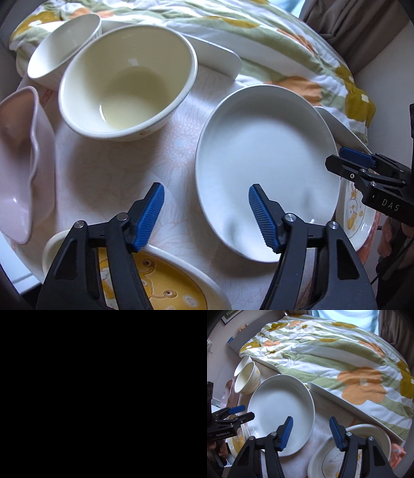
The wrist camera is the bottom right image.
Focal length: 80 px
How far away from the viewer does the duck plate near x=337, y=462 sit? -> The duck plate near x=337, y=462 sits about 116 mm away.
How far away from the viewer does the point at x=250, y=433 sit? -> The point at x=250, y=433 sits about 140 mm away.
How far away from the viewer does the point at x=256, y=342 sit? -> The point at x=256, y=342 sits about 636 mm away.
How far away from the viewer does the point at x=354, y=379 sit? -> The point at x=354, y=379 sits about 338 mm away.
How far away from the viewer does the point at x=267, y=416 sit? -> The point at x=267, y=416 sits about 179 mm away.
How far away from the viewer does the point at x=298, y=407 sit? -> The point at x=298, y=407 sits about 168 mm away.
